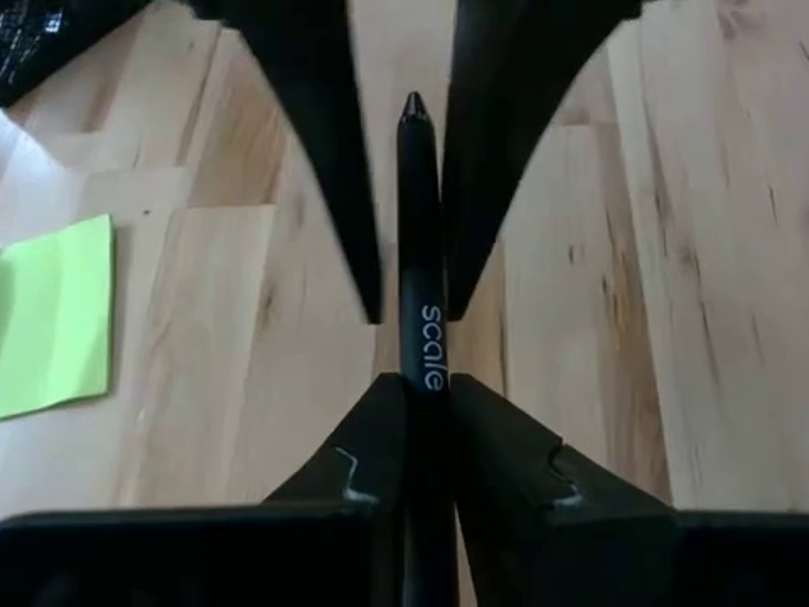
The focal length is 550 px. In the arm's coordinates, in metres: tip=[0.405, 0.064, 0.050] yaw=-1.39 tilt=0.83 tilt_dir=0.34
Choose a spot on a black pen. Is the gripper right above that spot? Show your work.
Black pen: pixel (413, 253)
Spot straight below the gripper: (461, 465)
Error right in the picture ≈ -0.002 m
Error up in the picture ≈ 0.026 m
Picture right, in the arm's axes = (cos(yaw), sin(yaw)) = (cos(-1.39), sin(-1.39)) = (0.180, -0.984)
Picture up, in the arm's axes = (-sin(yaw), cos(yaw)) = (0.984, 0.180)
Move = error right · picture right + error up · picture up = -0.002 · (0.180, -0.984) + 0.026 · (0.984, 0.180) = (0.025, 0.007) m
Goal = tip + move = (0.405, 0.064) + (0.025, 0.007) = (0.430, 0.071) m
Distance to move = √(0.025² + 0.007²) = 0.026 m
Lined up (within 0.02 m)? 0.026 ≥ 0.02, so no
